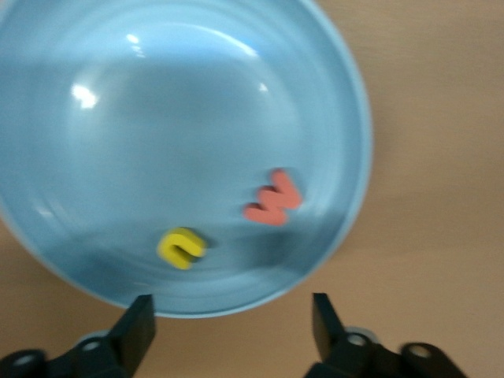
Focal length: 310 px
Query: In the gripper's own coordinates, how far up or down is the light blue plate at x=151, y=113 from its approach axis? I need it in centimetres. Positive means down.
Result: -10.1
Query: Along the gripper's pointing direction, would the light blue plate lie beyond a 3.9 cm advance? Yes or no?
Result: no
Query: What is the lateral distance, with direction, from the gripper tips to the light blue plate? I need it in centimetres. Use signs: + is left.
Result: 4.5
